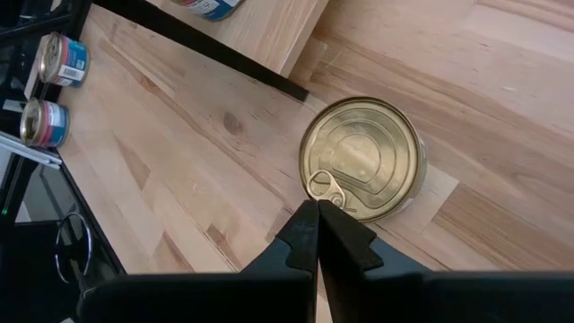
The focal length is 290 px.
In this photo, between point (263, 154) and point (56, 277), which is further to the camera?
point (56, 277)

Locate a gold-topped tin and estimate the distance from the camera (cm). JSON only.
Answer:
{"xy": [363, 160], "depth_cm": 19.4}

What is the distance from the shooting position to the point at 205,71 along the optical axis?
1.091 ft

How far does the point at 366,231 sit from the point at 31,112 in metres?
0.643

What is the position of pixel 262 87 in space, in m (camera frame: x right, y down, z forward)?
(-0.029, -0.073, 0.285)

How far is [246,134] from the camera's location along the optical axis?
0.954 ft

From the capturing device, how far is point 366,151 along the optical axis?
0.193 metres

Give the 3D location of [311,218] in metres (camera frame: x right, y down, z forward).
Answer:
(0.006, 0.017, 0.086)

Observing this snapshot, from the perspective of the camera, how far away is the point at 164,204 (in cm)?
35.0

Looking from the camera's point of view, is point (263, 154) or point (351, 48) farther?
point (263, 154)

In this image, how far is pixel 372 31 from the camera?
23.0 centimetres

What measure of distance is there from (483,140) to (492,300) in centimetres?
18.0

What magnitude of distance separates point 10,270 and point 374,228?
2.489 meters

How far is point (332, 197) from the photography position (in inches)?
7.96

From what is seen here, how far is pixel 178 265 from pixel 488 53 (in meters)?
0.346

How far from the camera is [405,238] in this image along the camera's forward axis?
0.203 metres

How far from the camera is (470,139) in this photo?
0.617 feet

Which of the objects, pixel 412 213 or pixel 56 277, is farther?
pixel 56 277
